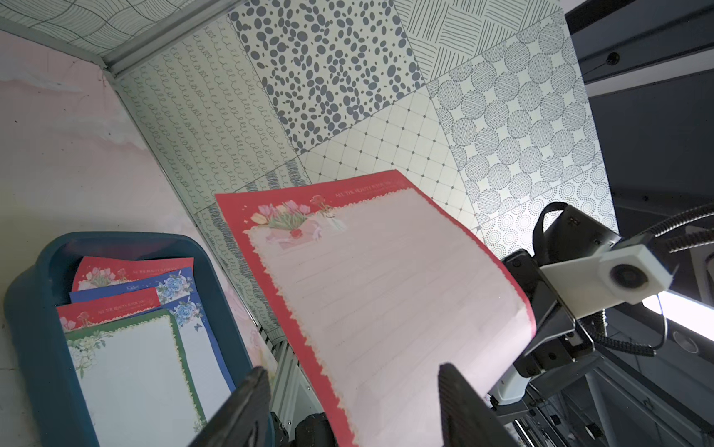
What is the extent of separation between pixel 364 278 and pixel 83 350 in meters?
0.338

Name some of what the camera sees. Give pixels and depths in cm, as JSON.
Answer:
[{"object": "storage box", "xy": [33, 325], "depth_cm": 24.2}]

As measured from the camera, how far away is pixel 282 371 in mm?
686

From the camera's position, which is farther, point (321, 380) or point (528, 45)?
point (528, 45)

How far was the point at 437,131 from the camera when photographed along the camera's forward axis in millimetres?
675

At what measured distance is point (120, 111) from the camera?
0.534 metres

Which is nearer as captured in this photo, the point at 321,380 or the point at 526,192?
the point at 321,380

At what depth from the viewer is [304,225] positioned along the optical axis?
19.2 centimetres

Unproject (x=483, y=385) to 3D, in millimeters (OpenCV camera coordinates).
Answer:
(76, 91, 171)

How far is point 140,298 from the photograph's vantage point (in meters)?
0.389

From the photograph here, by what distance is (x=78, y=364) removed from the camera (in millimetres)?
290

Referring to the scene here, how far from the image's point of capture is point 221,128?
0.655m

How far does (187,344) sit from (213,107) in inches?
19.04

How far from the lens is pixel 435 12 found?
62.6 cm

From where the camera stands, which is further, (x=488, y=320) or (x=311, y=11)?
(x=311, y=11)

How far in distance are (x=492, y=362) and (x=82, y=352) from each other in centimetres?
40.2

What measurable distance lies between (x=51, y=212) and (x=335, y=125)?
503 mm

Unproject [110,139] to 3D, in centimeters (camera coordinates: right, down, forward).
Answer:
(-43.0, -13.7, 48.1)
